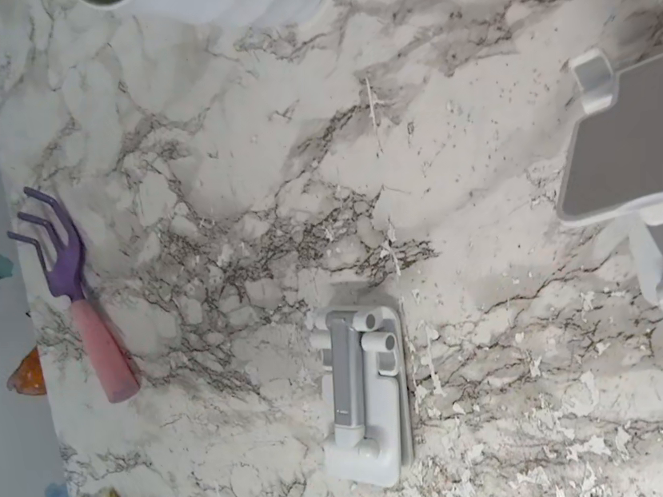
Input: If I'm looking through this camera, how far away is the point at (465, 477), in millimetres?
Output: That's 334 millimetres.
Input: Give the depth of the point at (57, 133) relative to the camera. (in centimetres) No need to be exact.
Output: I'd estimate 63 centimetres.
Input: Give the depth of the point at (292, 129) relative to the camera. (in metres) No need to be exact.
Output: Around 0.41 metres.
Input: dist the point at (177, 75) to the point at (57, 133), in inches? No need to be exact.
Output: approx 8 inches
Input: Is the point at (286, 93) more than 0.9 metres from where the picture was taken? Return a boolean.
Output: False
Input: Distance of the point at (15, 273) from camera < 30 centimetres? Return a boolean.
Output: False
